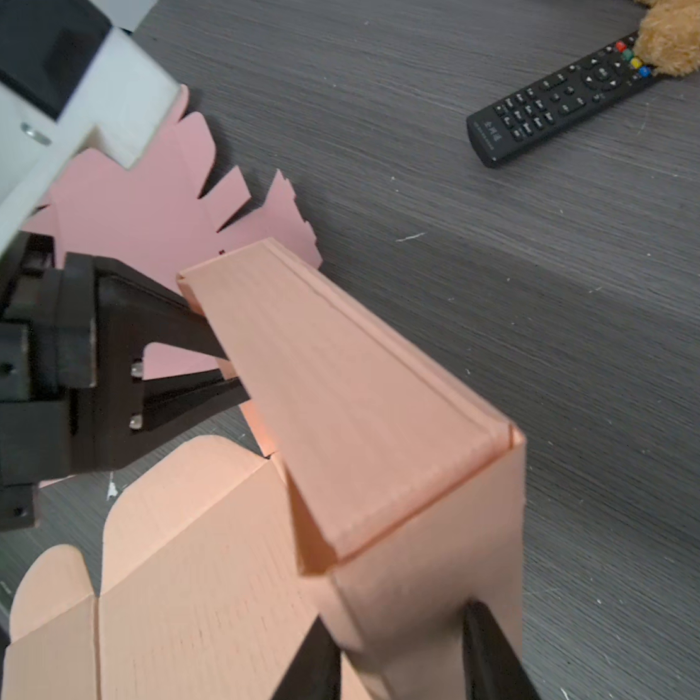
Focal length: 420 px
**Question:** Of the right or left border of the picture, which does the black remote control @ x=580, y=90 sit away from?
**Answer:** left

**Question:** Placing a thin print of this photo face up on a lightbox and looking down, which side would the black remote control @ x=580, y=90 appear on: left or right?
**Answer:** right

